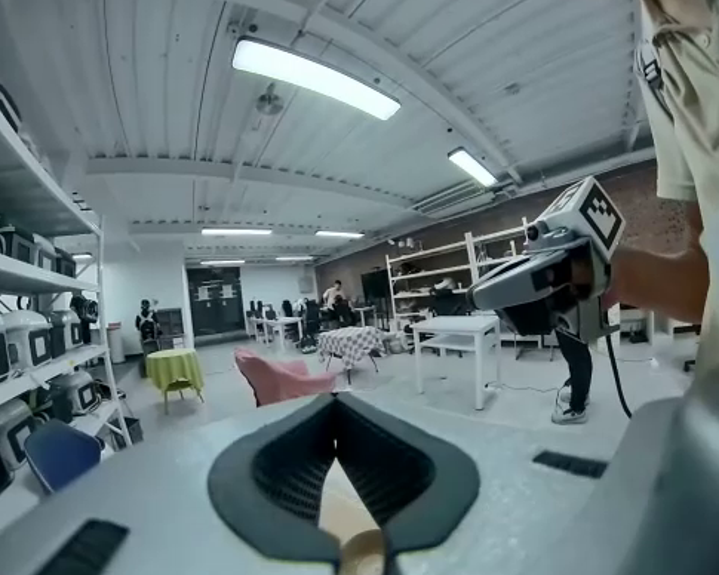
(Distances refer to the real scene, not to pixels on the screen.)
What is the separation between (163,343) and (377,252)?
5259mm

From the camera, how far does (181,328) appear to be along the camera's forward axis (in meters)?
3.999

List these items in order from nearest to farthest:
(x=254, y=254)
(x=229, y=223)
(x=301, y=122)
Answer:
(x=301, y=122)
(x=229, y=223)
(x=254, y=254)

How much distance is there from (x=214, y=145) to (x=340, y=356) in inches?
116.87

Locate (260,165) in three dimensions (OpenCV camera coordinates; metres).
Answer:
(-1.201, -1.532, 2.392)

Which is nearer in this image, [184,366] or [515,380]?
[184,366]

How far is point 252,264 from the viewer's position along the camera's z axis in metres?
4.733

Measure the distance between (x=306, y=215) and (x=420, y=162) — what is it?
2.426m

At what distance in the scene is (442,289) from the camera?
13.860 ft

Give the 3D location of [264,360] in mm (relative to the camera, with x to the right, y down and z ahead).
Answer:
(-632, 504, 1389)

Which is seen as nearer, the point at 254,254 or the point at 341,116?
the point at 341,116

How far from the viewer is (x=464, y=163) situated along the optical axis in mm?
2355

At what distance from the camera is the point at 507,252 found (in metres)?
3.449

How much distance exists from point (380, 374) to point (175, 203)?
4084mm

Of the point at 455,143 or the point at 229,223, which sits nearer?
the point at 455,143

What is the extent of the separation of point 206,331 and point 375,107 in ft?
17.406

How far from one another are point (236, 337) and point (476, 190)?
5.977 metres

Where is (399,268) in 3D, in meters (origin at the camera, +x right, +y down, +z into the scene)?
(0.922, -0.424, 5.137)

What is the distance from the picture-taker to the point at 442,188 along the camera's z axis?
3.896 metres

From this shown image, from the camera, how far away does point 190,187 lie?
2.387 metres

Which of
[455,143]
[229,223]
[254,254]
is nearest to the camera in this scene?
[455,143]

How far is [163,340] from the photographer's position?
3.576 m

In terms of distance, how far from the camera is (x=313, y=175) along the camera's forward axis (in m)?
2.904
